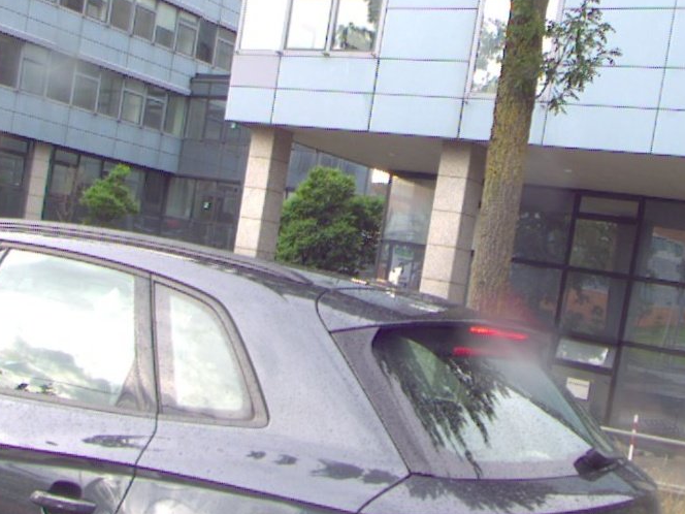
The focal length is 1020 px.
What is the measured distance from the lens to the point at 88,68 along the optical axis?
137ft

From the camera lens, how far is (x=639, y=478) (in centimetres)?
296

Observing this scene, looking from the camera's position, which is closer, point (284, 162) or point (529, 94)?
point (529, 94)

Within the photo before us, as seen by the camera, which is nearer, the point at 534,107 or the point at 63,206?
the point at 534,107

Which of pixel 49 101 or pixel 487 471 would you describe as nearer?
pixel 487 471

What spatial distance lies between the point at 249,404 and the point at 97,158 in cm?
4060

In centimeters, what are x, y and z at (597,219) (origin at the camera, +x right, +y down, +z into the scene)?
(618, -86, 2467)

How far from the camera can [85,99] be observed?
44.9 meters

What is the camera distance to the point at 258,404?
7.84ft

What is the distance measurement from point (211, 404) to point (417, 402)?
1.88 feet

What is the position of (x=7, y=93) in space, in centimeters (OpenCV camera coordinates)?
(-1211, -563, 3733)

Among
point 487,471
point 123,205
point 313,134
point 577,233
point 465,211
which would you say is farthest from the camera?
point 123,205

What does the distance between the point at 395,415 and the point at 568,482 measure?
1135mm

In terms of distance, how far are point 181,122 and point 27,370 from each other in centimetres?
4264

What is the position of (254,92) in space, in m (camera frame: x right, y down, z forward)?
(-1.95, -3.48, 22.81)

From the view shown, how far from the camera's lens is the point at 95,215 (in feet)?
122

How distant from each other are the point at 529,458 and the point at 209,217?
45.1m

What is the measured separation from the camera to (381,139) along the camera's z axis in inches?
862

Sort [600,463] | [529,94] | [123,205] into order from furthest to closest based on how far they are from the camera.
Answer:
[123,205] → [529,94] → [600,463]

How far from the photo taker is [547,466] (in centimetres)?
311

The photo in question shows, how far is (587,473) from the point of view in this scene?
103 inches

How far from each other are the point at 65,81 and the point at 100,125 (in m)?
2.35

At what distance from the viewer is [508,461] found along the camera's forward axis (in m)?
2.99
